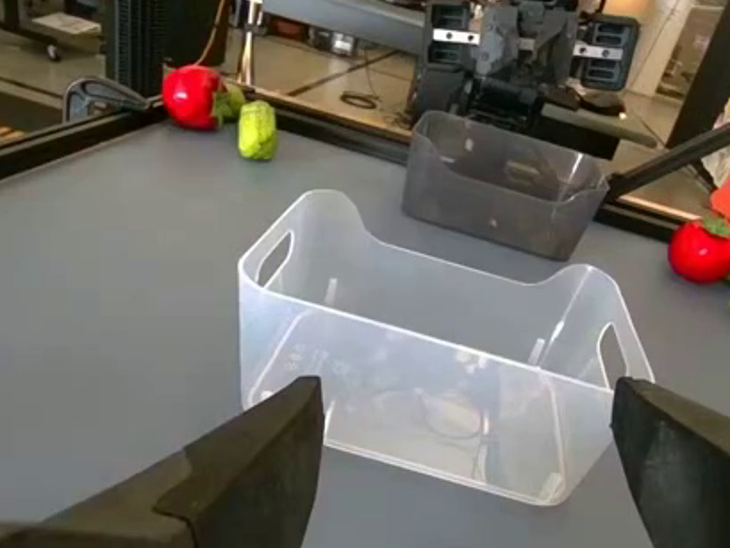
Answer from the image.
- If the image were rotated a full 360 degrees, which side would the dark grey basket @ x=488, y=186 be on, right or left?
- right
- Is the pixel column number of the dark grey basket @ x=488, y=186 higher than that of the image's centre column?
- yes
